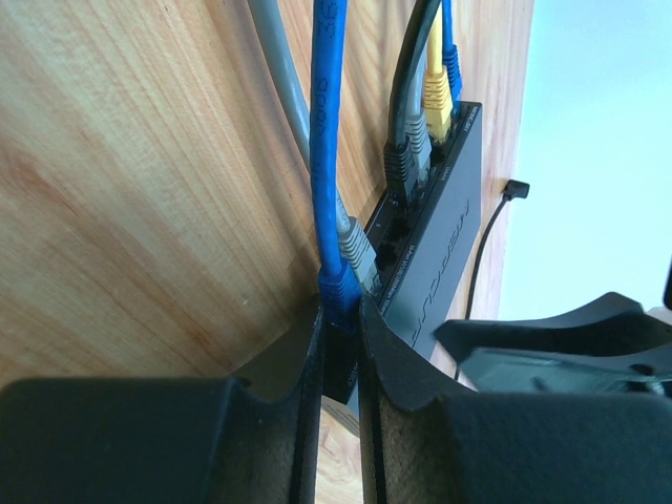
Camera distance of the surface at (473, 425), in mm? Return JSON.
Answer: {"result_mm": 32}
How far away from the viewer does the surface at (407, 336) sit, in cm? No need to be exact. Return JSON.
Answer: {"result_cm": 18}
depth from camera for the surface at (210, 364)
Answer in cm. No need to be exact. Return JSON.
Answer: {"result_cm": 11}
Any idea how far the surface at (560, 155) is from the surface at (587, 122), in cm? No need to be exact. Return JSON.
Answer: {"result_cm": 6}
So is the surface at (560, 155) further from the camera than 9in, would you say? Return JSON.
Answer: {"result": true}
